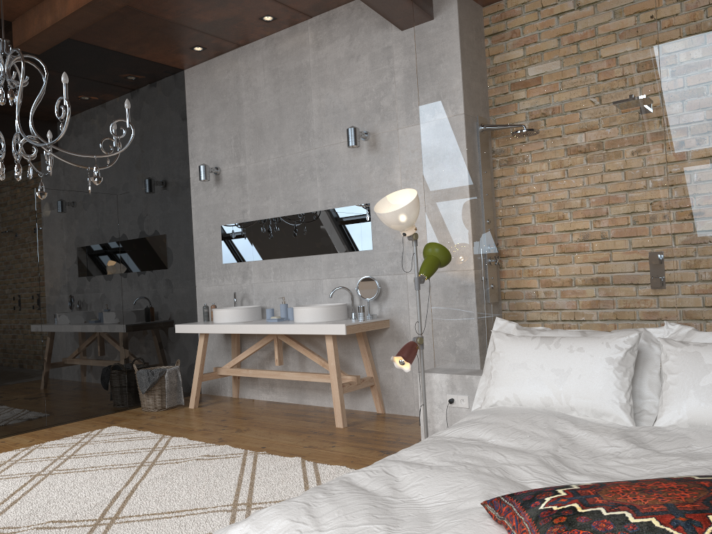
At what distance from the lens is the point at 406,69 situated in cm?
475

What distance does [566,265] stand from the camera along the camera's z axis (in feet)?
11.1

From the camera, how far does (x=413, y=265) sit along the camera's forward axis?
4.75 m

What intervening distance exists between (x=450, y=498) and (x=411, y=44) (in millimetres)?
3718

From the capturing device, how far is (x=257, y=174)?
228 inches

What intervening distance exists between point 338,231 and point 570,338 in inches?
103

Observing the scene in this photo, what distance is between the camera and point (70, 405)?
5269 millimetres

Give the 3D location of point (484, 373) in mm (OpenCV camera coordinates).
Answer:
(686, 568, 3279)

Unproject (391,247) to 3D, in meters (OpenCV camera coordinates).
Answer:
(0.28, -0.16, 4.86)

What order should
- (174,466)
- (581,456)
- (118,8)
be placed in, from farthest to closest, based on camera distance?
1. (118,8)
2. (174,466)
3. (581,456)

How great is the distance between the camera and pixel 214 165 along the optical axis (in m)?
6.15

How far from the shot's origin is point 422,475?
2.09 m

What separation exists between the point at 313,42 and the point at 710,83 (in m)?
3.32

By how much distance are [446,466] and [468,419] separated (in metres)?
0.77

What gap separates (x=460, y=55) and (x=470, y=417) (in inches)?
85.5

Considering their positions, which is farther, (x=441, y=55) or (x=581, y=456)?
(x=441, y=55)

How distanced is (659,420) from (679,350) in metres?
0.31

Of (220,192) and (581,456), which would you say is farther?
(220,192)

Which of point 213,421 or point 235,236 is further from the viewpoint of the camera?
point 235,236

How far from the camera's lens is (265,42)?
5.68 metres

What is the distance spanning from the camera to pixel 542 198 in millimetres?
3467

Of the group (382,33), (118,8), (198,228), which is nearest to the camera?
(118,8)

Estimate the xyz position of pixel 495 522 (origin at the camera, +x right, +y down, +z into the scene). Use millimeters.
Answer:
(373, 684, 1649)
